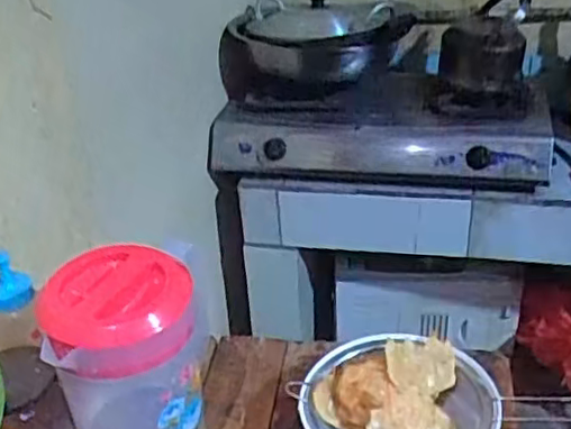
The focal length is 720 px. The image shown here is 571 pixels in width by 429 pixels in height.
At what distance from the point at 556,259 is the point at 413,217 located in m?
0.332

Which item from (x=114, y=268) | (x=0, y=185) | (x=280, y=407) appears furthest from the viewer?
(x=0, y=185)

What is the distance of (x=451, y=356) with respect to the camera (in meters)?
0.757

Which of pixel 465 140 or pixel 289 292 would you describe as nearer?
pixel 465 140

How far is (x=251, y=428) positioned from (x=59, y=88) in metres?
0.572

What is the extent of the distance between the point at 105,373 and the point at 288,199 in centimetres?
109.0

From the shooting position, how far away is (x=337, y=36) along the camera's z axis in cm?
177.4

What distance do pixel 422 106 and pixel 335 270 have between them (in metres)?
0.454

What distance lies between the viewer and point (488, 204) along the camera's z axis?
1565mm

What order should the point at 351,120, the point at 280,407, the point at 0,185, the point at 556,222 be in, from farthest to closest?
the point at 351,120 → the point at 556,222 → the point at 0,185 → the point at 280,407

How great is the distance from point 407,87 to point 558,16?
569 millimetres

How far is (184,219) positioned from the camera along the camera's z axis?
1.780 m

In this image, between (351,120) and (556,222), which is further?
(351,120)

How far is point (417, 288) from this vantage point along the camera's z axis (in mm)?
1808

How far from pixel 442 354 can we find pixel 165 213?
112.6 cm

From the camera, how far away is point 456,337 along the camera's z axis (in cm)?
191.8

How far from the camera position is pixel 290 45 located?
1734 mm

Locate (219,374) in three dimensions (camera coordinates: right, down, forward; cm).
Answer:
(-7.7, 18.7, 83.4)

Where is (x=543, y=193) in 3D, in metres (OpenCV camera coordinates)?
(0.563, -0.045, 1.552)

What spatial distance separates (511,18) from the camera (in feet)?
6.030

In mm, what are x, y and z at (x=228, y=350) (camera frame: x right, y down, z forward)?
(-68, 165, 863)

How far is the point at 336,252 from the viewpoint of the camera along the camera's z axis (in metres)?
1.710
